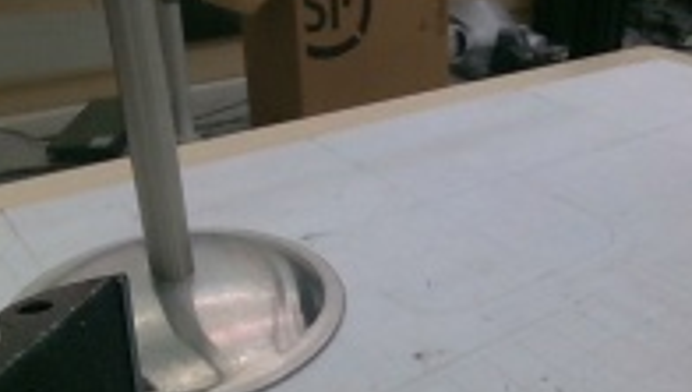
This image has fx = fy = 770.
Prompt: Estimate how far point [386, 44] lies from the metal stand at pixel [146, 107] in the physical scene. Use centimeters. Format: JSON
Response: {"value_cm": 184.6}

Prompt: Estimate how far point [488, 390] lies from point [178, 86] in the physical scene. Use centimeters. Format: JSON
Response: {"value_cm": 194.2}

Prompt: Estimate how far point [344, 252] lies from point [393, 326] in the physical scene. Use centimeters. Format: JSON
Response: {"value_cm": 7.3}

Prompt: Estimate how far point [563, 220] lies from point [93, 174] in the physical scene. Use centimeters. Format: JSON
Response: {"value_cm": 29.3}

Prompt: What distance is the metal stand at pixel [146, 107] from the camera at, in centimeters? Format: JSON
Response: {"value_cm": 31.2}

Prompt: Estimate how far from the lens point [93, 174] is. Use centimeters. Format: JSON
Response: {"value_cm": 50.6}

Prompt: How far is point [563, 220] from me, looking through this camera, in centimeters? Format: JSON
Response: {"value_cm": 42.9}

